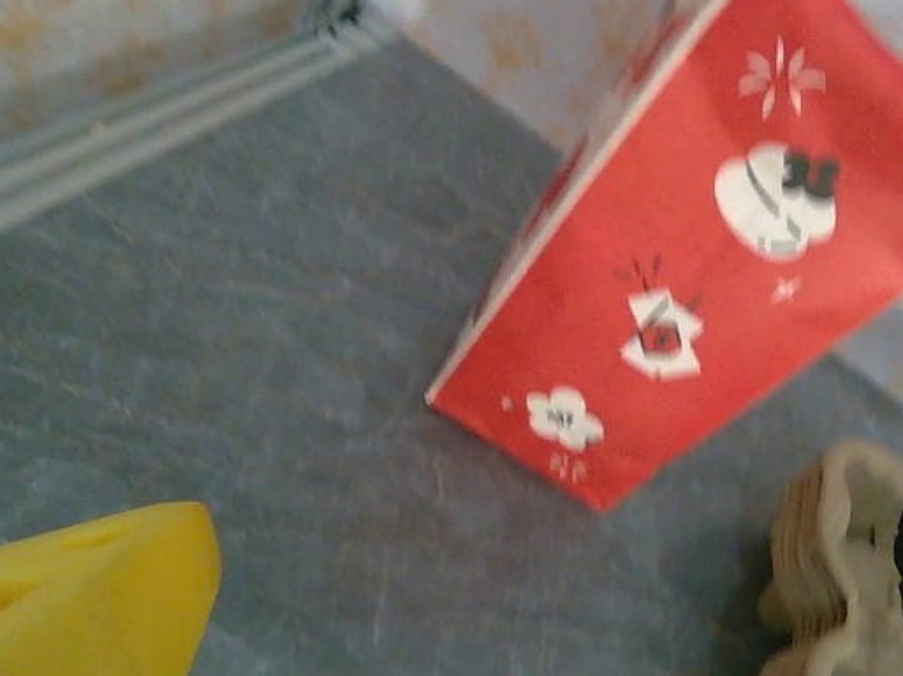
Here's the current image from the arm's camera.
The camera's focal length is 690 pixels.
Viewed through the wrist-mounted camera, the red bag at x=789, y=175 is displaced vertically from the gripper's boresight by 0.5 centimetres up.
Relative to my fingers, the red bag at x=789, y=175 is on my right.
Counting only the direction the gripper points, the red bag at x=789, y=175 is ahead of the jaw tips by 14.4 centimetres.
